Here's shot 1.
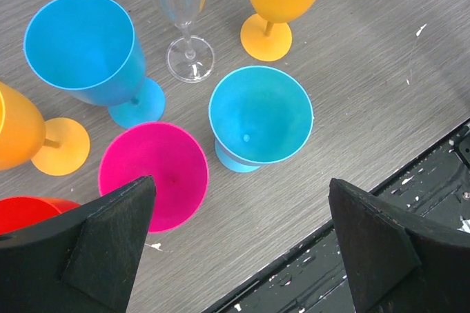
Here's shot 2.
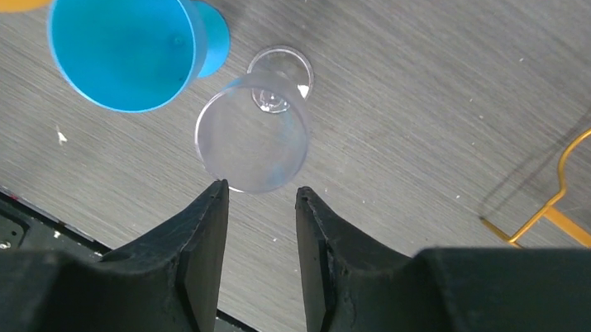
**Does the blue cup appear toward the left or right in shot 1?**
Left.

